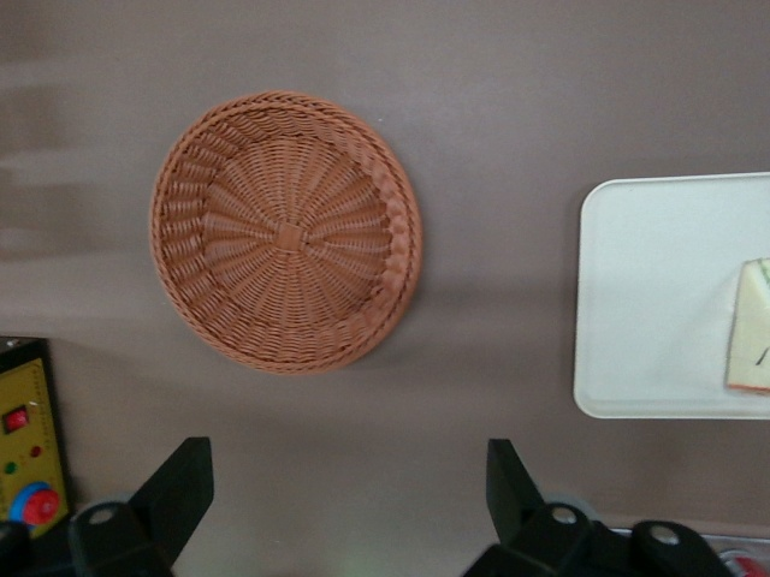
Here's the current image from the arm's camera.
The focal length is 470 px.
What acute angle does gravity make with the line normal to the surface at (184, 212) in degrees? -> 58°.
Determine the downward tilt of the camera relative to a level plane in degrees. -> 76°.
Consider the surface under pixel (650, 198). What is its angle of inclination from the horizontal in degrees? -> 1°.
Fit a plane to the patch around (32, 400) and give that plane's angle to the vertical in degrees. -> 0°.
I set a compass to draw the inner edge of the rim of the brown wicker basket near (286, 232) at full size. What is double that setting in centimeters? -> 27.4 cm.
